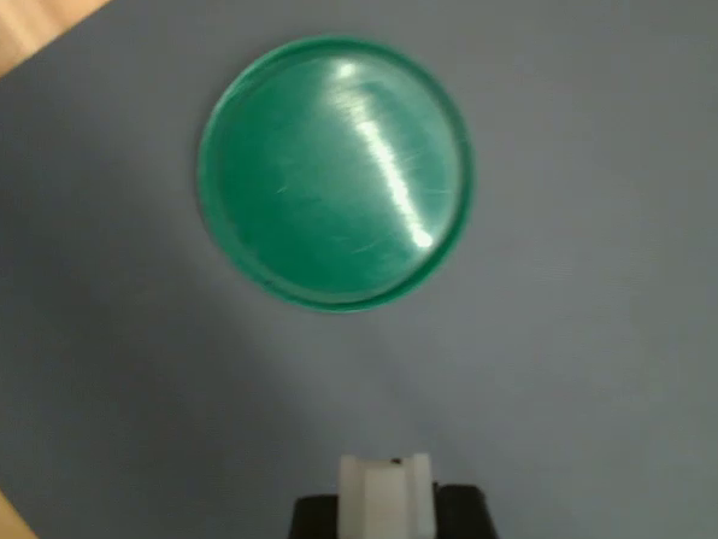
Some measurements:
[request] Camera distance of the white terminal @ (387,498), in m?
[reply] Close to 0.11 meters.
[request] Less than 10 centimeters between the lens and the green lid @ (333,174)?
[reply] no
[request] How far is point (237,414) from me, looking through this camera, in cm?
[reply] Maybe 25 centimeters.
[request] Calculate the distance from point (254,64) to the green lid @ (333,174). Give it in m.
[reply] That's roughly 0.04 meters.
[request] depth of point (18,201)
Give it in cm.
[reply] Around 24 centimeters.
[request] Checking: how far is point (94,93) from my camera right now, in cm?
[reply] About 24 centimeters from the camera.
